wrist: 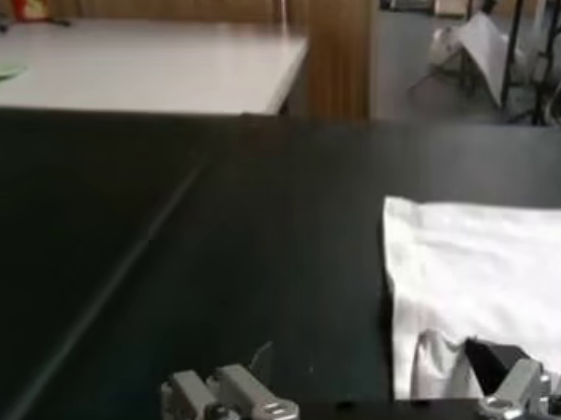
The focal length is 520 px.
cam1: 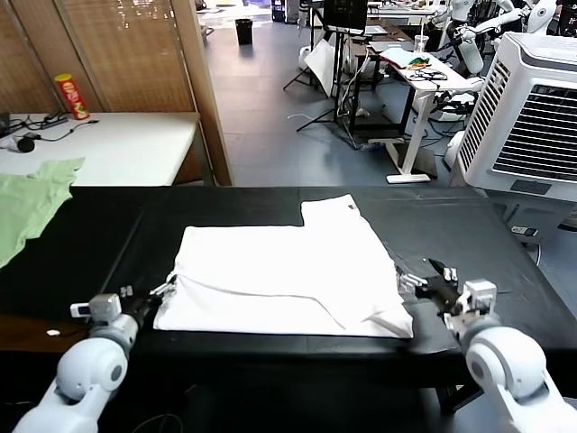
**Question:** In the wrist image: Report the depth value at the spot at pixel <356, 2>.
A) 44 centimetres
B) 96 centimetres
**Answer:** B

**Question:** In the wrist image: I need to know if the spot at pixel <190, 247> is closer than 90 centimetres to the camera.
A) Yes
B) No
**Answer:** A

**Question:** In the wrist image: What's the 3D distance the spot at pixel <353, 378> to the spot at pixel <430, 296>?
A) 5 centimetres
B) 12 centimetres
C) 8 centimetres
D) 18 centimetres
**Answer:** C

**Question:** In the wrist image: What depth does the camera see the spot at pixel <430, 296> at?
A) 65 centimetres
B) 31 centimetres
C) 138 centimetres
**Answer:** B

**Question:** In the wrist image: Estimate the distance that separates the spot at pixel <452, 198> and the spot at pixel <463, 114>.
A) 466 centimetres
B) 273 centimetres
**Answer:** B

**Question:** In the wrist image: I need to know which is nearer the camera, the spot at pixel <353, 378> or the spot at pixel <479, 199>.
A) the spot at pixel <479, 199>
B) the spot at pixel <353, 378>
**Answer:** B

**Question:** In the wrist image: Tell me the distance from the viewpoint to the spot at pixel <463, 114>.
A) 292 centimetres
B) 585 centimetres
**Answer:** A

